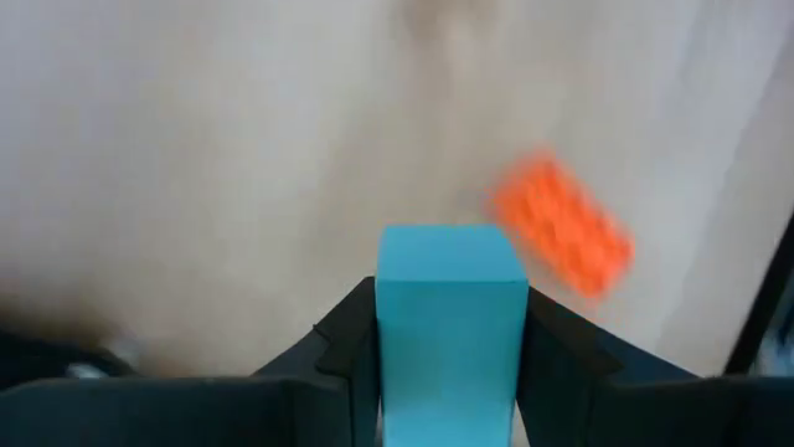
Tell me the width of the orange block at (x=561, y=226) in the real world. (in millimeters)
Roughly 34 mm.

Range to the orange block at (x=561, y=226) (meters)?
Roughly 0.181 m.

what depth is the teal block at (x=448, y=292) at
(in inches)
Roughly 3.1 in.

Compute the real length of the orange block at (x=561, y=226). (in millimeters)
Roughly 72 mm.

